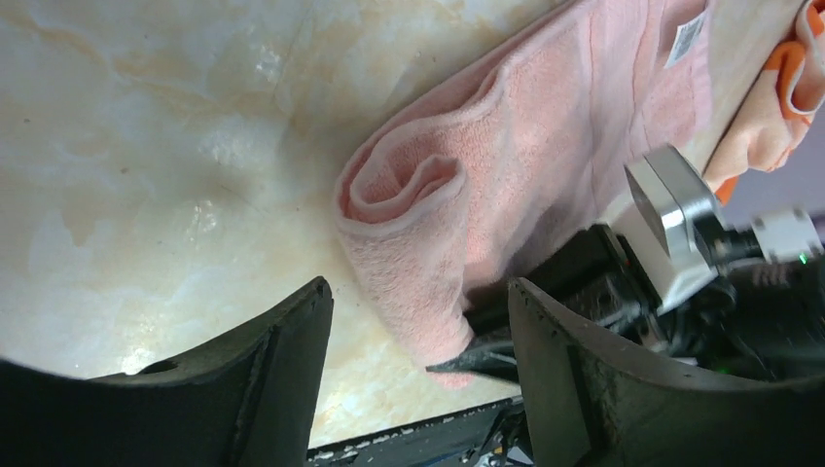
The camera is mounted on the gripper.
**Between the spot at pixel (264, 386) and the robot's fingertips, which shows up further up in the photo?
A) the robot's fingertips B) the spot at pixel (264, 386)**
A)

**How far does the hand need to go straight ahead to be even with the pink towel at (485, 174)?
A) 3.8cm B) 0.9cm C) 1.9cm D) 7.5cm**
D)

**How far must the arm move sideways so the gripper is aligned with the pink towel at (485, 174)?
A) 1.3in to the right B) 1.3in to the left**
A)

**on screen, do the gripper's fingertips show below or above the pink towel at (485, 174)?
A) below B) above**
A)

